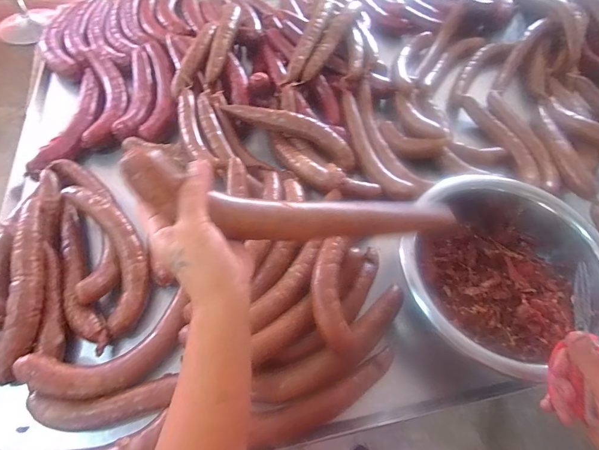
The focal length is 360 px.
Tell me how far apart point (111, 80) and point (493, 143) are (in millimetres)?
814

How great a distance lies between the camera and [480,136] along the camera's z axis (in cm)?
76.4

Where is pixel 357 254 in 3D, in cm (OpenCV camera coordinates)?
(8.8, 4.4, 53.3)

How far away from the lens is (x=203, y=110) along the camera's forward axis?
0.674 meters

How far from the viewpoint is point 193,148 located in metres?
0.630

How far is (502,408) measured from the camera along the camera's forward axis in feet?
3.788

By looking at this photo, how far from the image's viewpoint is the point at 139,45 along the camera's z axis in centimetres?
83.9

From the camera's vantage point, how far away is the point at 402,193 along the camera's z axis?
2.030 feet

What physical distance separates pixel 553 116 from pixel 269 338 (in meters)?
0.818

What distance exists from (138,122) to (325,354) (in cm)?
54.8

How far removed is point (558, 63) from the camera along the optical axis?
2.655 feet

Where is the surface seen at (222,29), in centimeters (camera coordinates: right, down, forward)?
(-16.1, -41.3, 75.4)

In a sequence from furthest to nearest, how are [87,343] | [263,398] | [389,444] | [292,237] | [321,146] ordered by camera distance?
1. [389,444]
2. [321,146]
3. [87,343]
4. [263,398]
5. [292,237]

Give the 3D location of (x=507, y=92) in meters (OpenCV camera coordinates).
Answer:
(0.506, -0.322, 0.853)

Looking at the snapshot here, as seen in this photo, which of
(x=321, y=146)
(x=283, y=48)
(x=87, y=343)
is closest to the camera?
(x=87, y=343)

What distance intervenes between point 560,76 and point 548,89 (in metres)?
0.037

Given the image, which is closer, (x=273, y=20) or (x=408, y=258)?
(x=408, y=258)

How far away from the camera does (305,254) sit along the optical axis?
51.8 centimetres

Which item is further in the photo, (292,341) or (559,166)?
(559,166)

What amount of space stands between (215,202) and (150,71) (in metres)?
0.630

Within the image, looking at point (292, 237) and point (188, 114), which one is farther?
point (188, 114)

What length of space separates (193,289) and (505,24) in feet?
3.502

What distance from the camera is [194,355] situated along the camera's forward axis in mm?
280
